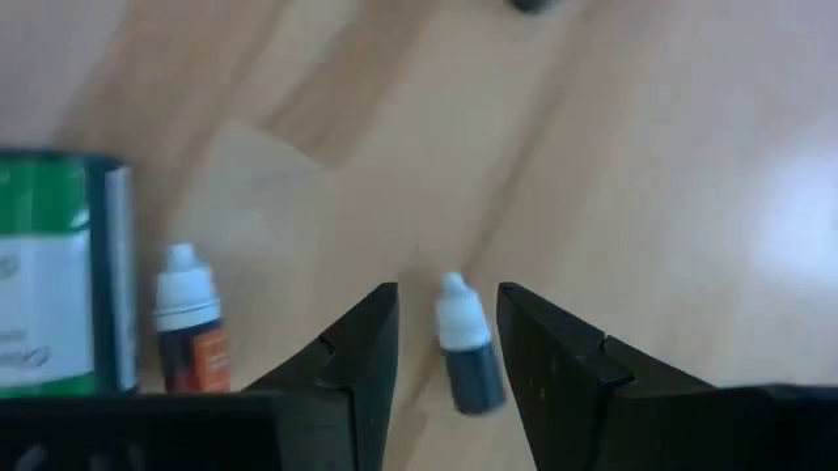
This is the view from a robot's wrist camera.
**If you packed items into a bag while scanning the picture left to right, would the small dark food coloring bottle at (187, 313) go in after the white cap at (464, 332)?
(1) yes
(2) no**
2

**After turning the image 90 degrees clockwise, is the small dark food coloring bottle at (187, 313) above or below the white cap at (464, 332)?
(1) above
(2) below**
1

